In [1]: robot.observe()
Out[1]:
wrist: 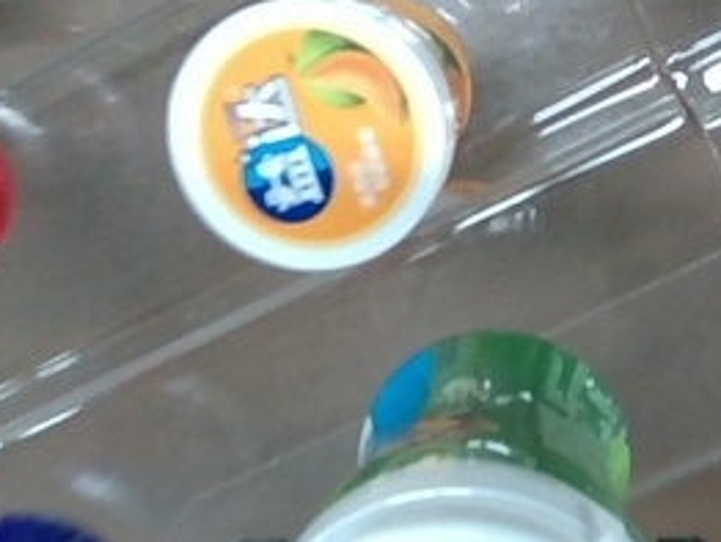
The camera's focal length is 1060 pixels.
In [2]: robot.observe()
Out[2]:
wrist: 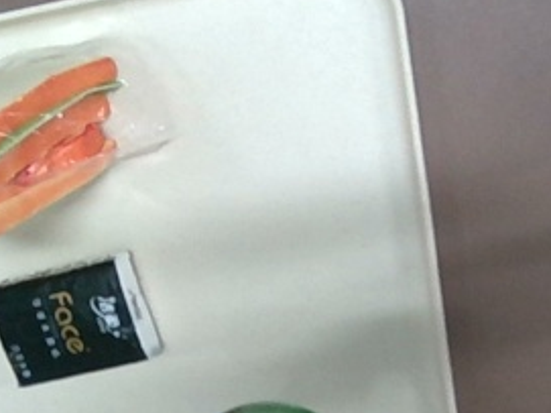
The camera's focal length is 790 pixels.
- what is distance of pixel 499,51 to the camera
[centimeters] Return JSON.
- {"result_cm": 36.4}
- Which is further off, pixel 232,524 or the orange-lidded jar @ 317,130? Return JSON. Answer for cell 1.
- {"result": "pixel 232,524"}
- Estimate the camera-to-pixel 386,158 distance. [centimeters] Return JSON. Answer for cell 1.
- {"result_cm": 20.9}
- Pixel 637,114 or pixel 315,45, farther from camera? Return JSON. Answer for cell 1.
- {"result": "pixel 637,114"}
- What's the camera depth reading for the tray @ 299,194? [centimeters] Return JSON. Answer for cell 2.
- {"result_cm": 38.6}
